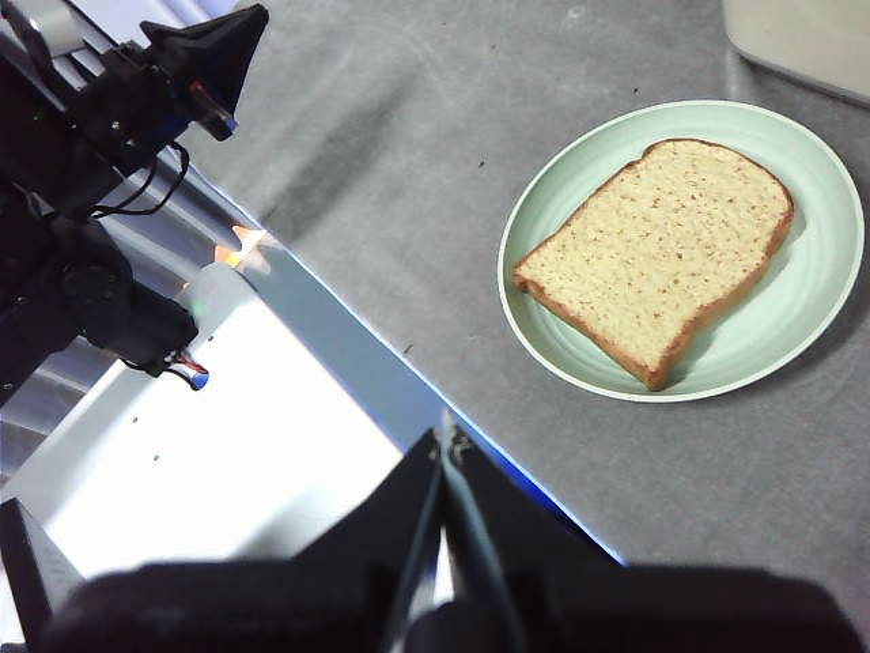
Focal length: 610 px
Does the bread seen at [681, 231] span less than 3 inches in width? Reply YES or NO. NO
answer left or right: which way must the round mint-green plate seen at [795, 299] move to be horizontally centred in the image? left
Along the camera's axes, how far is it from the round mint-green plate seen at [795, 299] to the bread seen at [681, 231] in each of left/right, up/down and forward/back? 1.9 inches to the left / 1.6 inches up / 1.1 inches forward
